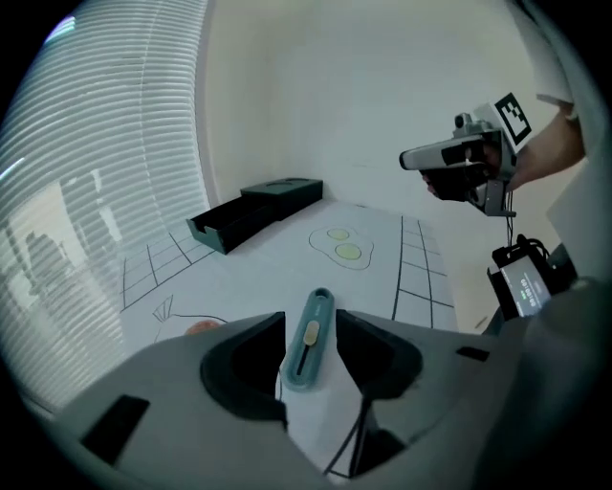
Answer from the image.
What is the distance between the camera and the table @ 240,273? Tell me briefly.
202 millimeters or so.
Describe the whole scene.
A fisheye view looks past a gripper's dark jaws at a teal tool with a cream slider on a white surface with drawings and grid lines. A dark green open box sits at the back, and white blinds cover the left side. On the right, a person's hand holds another device with a black-and-white square marker on it.
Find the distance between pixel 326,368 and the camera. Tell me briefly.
104 millimeters.
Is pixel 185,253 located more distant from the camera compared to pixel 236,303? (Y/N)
Y.
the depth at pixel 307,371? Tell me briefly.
Maybe 98 millimeters.
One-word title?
Gripper
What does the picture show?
A gripper's dark jaws are on either side of a teal cutter-like tool with a cream slider, above a white surface with line drawings on it.
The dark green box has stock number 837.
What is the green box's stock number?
837
